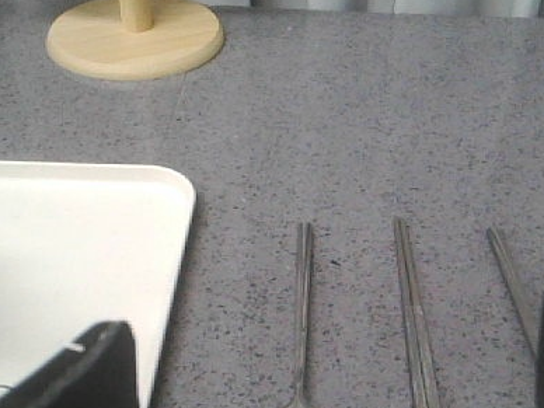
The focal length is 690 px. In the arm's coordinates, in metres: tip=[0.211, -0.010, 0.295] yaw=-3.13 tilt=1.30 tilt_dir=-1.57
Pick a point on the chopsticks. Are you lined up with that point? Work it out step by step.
Chopsticks: pixel (421, 377)
Where the gripper would land if it went straight down: below the image
Offset right in the image: about 0.041 m
Offset up in the image: about 0.139 m
Image right, in the arm's axes = (cos(yaw), sin(yaw)) = (cos(-3.13), sin(-3.13)) = (-1.000, -0.012)
Image up, in the arm's axes = (-sin(yaw), cos(yaw)) = (0.012, -1.000)
Move = offset right * image right + offset up * image up = 0.041 * (-1.000, -0.012) + 0.139 * (0.012, -1.000) = (-0.039, -0.139) m
New position = tip + move = (0.211, -0.010) + (-0.039, -0.139) = (0.172, -0.149) m
Length of the move = sqrt((-0.039)^2 + (-0.139)^2) = 0.144 m
Lined up (within 0.02 m)? 0.144 >= 0.02, so no
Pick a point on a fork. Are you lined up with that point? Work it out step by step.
Fork: pixel (302, 335)
Where the gripper would land if it went straight down: below the image
Offset right in the image: about -0.018 m
Offset up in the image: about 0.165 m
Image right, in the arm's axes = (cos(yaw), sin(yaw)) = (cos(-3.13), sin(-3.13)) = (-1.000, -0.012)
Image up, in the arm's axes = (-sin(yaw), cos(yaw)) = (0.012, -1.000)
Move = offset right * image right + offset up * image up = -0.018 * (-1.000, -0.012) + 0.165 * (0.012, -1.000) = (0.020, -0.165) m
New position = tip + move = (0.211, -0.010) + (0.020, -0.165) = (0.231, -0.175) m
Length of the move = sqrt(0.020^2 + (-0.165)^2) = 0.166 m
Lined up (within 0.02 m)? 0.166 >= 0.02, so no
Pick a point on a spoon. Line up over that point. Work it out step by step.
Spoon: pixel (515, 279)
Where the gripper would land if it went straight down: below the image
Offset right in the image: about 0.102 m
Offset up in the image: about 0.209 m
Image right, in the arm's axes = (cos(yaw), sin(yaw)) = (cos(-3.13), sin(-3.13)) = (-1.000, -0.012)
Image up, in the arm's axes = (-sin(yaw), cos(yaw)) = (0.012, -1.000)
Move = offset right * image right + offset up * image up = 0.102 * (-1.000, -0.012) + 0.209 * (0.012, -1.000) = (-0.099, -0.210) m
New position = tip + move = (0.211, -0.010) + (-0.099, -0.210) = (0.112, -0.220) m
Length of the move = sqrt((-0.099)^2 + (-0.210)^2) = 0.232 m
Lined up before the move (within 0.02 m)? 0.232 >= 0.02, so no
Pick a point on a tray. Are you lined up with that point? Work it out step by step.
Tray: pixel (27, 251)
Where the gripper would land if it went straight down: below the image
Offset right in the image: about -0.175 m
Offset up in the image: about 0.220 m
Image right, in the arm's axes = (cos(yaw), sin(yaw)) = (cos(-3.13), sin(-3.13)) = (-1.000, -0.012)
Image up, in the arm's axes = (-sin(yaw), cos(yaw)) = (0.012, -1.000)
Move = offset right * image right + offset up * image up = -0.175 * (-1.000, -0.012) + 0.220 * (0.012, -1.000) = (0.178, -0.218) m
New position = tip + move = (0.211, -0.010) + (0.178, -0.218) = (0.389, -0.228) m
Length of the move = sqrt(0.178^2 + (-0.218)^2) = 0.281 m
Lined up (within 0.02 m)? 0.281 >= 0.02, so no
